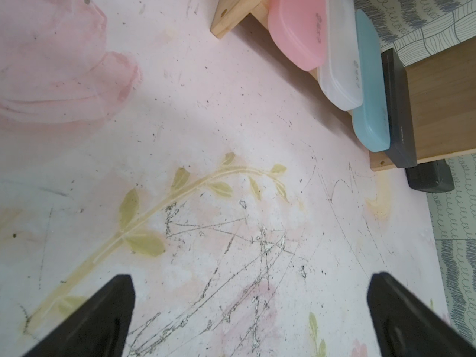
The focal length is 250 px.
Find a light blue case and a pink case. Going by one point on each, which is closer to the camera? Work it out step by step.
Light blue case: pixel (371, 125), depth ≈ 31.2 cm
Pink case: pixel (297, 13), depth ≈ 24.2 cm
Compare the depths: 24.2 < 31.2
Answer: pink case
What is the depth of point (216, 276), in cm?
21.2
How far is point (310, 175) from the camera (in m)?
0.341
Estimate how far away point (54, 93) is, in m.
0.165
